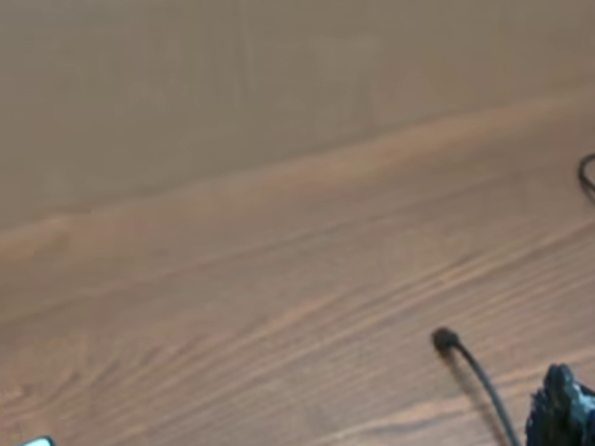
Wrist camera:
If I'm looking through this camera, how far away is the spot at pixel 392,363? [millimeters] 407 millimeters
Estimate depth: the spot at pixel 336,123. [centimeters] 69.0 centimeters
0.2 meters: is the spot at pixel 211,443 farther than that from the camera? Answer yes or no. Yes
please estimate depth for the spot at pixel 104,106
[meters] 0.590 meters
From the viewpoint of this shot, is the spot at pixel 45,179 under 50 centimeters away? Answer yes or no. No
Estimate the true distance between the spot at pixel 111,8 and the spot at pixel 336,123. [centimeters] 28.3 centimeters
